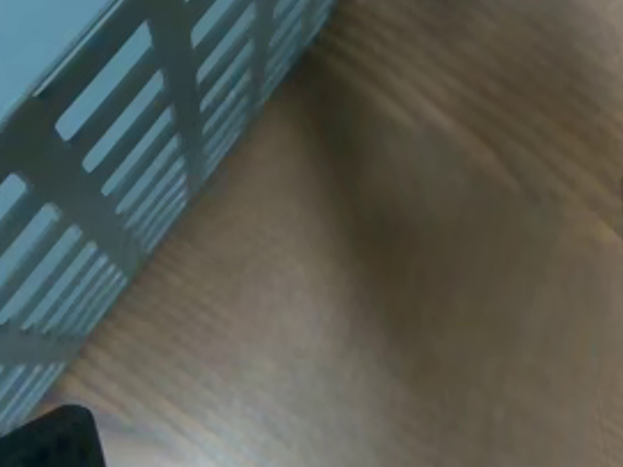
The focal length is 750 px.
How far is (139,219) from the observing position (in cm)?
25.0

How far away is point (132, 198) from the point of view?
0.713 feet

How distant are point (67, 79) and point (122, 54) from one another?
0.091 feet

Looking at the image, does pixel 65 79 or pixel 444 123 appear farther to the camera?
pixel 444 123

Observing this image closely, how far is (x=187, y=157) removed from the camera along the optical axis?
0.256 meters

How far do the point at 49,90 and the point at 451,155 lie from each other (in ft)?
0.896

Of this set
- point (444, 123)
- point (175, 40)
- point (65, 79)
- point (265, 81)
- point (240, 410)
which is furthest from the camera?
point (444, 123)

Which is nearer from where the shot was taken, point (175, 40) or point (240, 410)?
point (175, 40)

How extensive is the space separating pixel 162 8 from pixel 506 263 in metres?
0.256

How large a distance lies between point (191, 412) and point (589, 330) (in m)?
0.187

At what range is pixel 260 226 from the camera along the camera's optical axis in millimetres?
358

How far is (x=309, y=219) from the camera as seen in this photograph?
1.179 ft

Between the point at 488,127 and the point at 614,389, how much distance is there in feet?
0.473

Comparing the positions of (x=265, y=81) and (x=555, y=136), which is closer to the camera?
(x=265, y=81)

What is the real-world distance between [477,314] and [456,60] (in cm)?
13.2

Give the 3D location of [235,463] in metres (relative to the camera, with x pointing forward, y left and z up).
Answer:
(0.336, 0.030, -0.097)

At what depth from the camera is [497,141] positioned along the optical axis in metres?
0.371

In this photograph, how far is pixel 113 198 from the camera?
0.654 feet

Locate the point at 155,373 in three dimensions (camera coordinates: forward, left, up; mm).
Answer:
(343, 65, -60)

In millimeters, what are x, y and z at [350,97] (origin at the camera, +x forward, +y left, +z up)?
(374, -20, 68)

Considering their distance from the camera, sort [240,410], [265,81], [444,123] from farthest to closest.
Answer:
1. [444,123]
2. [240,410]
3. [265,81]

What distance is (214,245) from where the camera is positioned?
0.356m

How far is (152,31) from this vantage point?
0.466 feet
